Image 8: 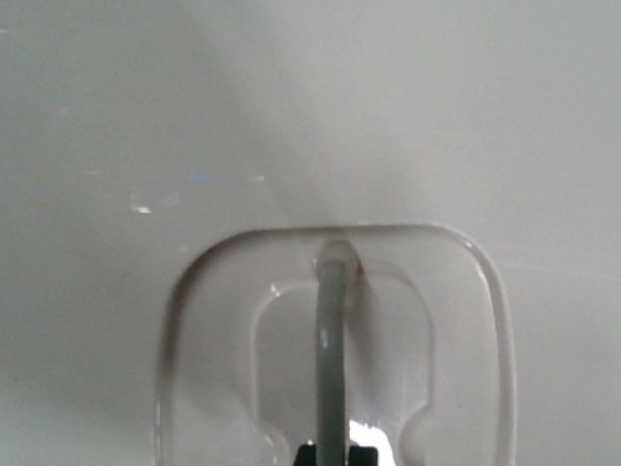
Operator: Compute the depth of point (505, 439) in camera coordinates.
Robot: 17.1 centimeters
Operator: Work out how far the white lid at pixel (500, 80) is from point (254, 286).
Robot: 8.1 centimeters
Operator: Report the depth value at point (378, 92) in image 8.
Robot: 15.5 centimeters
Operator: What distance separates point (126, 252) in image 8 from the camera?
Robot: 15.4 centimeters
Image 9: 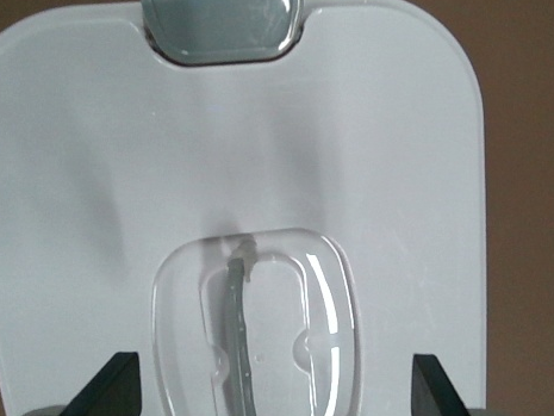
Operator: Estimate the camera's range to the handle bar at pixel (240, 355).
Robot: 21.9 centimeters
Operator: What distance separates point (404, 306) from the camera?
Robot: 22.5 centimeters
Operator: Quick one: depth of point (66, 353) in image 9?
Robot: 21.6 centimeters
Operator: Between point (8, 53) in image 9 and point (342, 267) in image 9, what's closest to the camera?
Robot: point (8, 53) in image 9
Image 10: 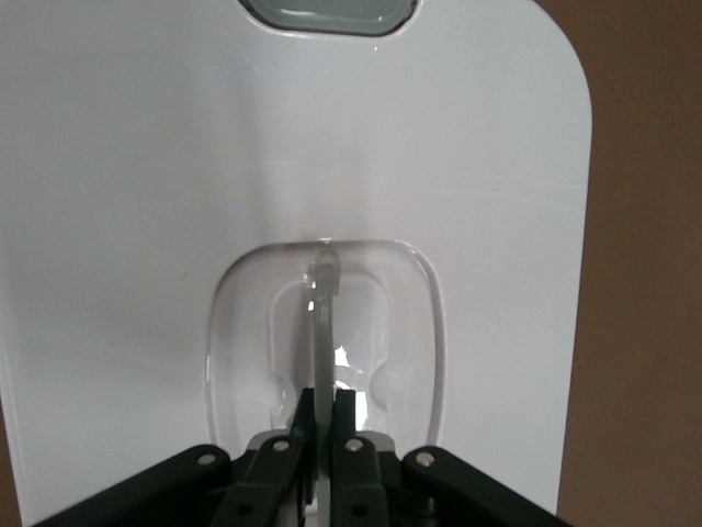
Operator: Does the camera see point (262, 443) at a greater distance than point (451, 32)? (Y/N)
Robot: N
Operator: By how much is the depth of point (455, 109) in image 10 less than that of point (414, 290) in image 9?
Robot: 5.7 centimeters
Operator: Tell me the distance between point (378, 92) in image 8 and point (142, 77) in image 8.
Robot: 5.5 centimeters
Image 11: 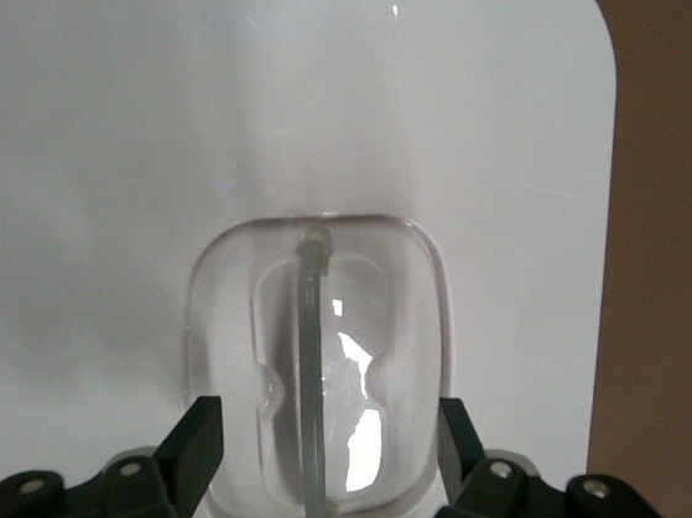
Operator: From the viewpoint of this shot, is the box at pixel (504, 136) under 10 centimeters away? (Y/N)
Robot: N
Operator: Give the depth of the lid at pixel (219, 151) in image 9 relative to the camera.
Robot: 20.1 centimeters
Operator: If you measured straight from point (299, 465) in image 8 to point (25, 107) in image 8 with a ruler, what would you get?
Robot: 10.3 centimeters
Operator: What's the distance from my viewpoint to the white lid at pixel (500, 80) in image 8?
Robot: 15.9 centimeters
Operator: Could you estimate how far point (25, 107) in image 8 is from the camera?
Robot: 15.0 centimeters
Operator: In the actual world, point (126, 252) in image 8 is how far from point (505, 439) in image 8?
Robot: 11.3 centimeters
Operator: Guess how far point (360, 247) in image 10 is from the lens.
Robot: 16.8 centimeters
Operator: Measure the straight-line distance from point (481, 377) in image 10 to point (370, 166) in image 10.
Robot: 10.6 centimeters
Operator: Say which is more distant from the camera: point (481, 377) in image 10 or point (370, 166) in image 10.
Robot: point (481, 377) in image 10
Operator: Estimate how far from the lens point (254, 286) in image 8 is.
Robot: 15.9 centimeters
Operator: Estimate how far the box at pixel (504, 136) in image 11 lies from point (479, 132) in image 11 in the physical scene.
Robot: 1.0 centimeters
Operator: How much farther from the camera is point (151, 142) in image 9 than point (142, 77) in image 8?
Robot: 4.7 centimeters
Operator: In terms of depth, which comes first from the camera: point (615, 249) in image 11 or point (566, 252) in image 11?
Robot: point (566, 252) in image 11
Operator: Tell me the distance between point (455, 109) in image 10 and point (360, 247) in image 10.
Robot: 6.6 centimeters
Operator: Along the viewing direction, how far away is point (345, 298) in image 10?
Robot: 16.9 centimeters
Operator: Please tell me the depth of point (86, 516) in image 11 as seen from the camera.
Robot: 10.5 centimeters
